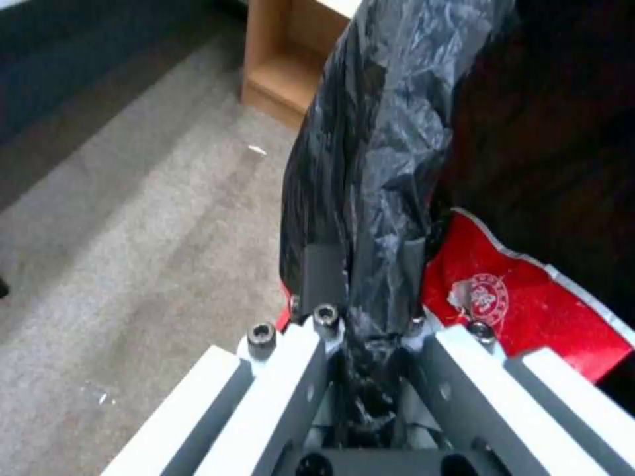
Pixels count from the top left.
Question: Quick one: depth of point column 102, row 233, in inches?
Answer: 24.1 in.

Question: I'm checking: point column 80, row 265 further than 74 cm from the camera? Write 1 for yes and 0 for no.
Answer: 0

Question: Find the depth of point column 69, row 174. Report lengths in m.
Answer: 0.661 m.

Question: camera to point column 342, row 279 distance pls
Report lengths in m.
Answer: 0.104 m.

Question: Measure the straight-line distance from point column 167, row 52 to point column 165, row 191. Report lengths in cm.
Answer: 45.7 cm.

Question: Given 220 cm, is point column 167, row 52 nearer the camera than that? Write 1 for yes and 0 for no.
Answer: 1

